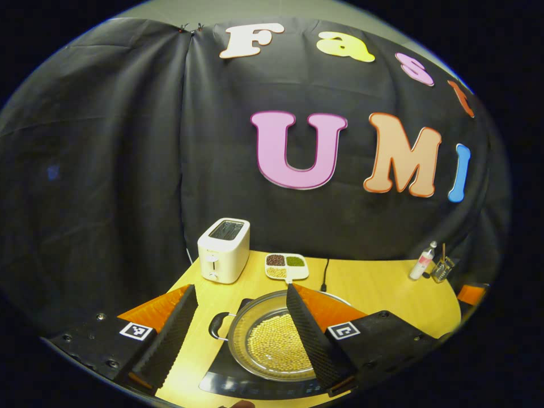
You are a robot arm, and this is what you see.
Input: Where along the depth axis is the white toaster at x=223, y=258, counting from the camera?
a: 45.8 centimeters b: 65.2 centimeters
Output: a
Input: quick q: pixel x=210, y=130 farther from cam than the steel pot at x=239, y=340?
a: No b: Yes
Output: b
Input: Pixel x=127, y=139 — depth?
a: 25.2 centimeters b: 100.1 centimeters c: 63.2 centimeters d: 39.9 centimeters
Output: d
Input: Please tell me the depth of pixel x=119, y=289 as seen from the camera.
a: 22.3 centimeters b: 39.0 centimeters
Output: b
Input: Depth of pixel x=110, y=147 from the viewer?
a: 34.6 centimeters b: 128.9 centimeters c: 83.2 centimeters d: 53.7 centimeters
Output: a
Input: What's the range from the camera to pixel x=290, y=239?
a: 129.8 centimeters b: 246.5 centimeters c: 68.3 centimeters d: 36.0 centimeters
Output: c
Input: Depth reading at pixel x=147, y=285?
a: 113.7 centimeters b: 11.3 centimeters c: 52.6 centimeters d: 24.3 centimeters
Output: c
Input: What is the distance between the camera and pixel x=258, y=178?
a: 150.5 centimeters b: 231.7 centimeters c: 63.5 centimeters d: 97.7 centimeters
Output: c
